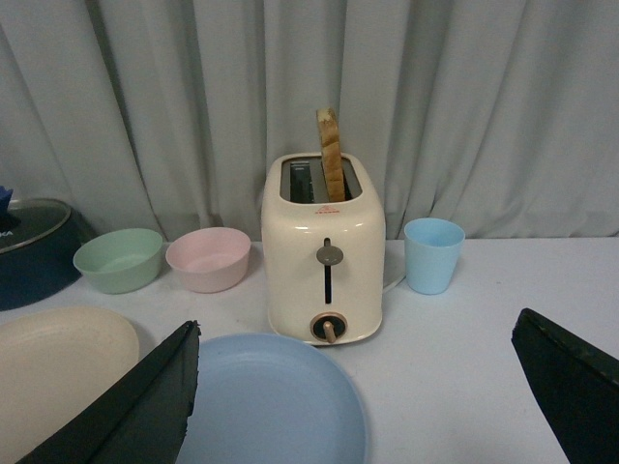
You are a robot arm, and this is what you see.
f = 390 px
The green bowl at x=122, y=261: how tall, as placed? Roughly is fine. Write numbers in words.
Four centimetres.
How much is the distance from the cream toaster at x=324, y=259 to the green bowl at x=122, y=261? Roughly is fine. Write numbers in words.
Thirty-eight centimetres.
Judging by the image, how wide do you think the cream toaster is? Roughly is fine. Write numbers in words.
Twelve centimetres.
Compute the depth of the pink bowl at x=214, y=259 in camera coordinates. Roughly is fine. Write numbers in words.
Fifty-nine centimetres.
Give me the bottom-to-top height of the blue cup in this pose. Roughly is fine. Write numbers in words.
Eight centimetres.
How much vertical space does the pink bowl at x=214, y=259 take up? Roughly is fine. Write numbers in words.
Five centimetres.
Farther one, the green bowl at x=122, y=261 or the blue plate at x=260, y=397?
The green bowl.
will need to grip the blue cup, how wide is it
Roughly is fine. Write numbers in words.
Six centimetres.
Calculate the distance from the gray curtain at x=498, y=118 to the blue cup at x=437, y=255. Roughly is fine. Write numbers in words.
Twenty centimetres.
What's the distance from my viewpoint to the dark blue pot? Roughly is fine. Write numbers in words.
Fifty centimetres.
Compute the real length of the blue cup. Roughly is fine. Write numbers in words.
Ten centimetres.
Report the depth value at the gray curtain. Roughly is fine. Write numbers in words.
Fifty centimetres.
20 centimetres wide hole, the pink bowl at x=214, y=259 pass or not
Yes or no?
Yes.
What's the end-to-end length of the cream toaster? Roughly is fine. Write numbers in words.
Nineteen centimetres.
